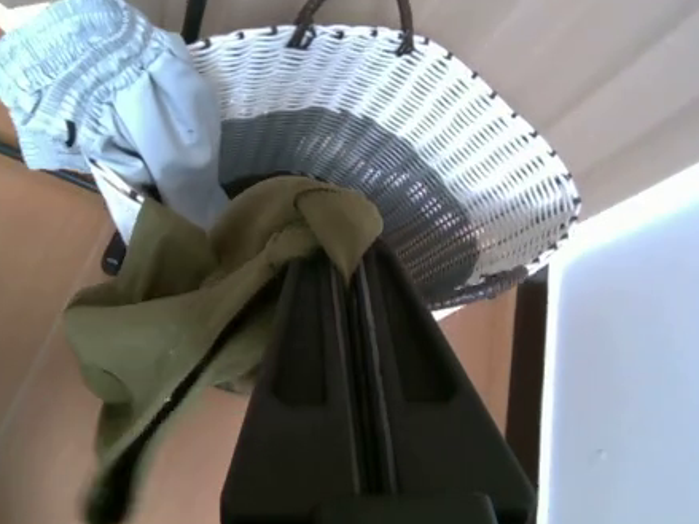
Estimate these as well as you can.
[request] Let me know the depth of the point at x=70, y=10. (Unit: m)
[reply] approximately 0.374 m
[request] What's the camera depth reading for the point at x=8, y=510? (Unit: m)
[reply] approximately 0.639 m
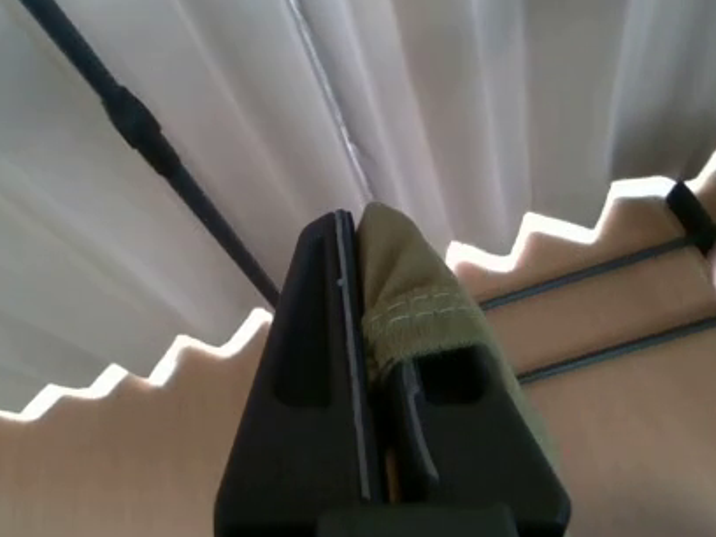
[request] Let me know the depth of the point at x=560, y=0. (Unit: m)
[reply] approximately 0.751 m
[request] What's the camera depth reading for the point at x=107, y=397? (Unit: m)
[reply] approximately 1.313 m
